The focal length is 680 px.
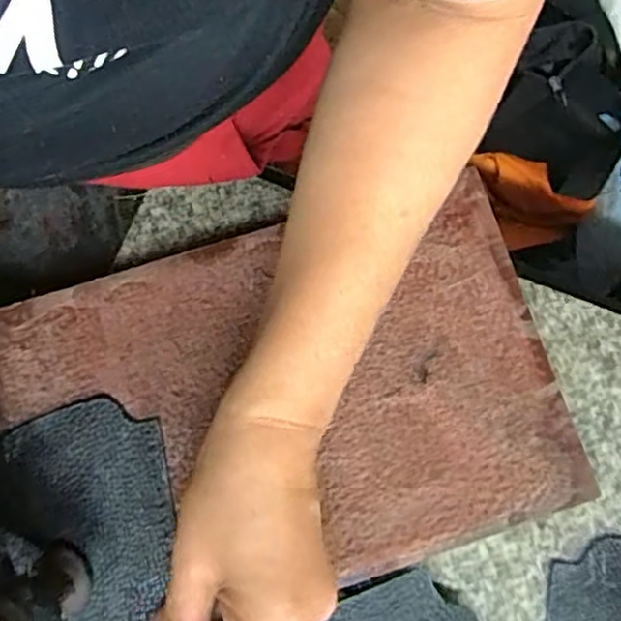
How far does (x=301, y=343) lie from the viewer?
0.961 ft

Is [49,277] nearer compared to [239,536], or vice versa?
[239,536]

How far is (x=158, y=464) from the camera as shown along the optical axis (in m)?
0.35

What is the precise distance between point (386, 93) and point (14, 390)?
0.778 ft

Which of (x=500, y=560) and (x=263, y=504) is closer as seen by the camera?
(x=263, y=504)

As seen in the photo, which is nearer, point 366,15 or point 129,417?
point 366,15

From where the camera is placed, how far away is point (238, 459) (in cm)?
29.0

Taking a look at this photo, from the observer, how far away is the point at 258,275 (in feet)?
1.19

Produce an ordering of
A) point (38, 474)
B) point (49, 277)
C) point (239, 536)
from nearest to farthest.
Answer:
point (239, 536)
point (38, 474)
point (49, 277)

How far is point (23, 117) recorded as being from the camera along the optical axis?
10.57 inches

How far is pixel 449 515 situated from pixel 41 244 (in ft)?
0.89

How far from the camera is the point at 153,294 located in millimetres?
359

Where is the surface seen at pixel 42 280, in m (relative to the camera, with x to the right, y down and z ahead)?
(-0.159, -0.019, 0.396)

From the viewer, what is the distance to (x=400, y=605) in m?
0.36

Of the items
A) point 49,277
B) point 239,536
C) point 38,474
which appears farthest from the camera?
point 49,277

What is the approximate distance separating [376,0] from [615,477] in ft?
0.91

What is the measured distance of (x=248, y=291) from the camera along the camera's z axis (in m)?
0.36

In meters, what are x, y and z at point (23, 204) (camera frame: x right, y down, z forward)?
(-0.174, -0.066, 0.400)

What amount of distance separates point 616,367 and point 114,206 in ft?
0.99

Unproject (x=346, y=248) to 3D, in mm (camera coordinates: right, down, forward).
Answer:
(15, -28, 291)

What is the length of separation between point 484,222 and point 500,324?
0.06 meters

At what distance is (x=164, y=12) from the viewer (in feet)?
0.67

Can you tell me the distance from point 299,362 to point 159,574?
13.3 cm
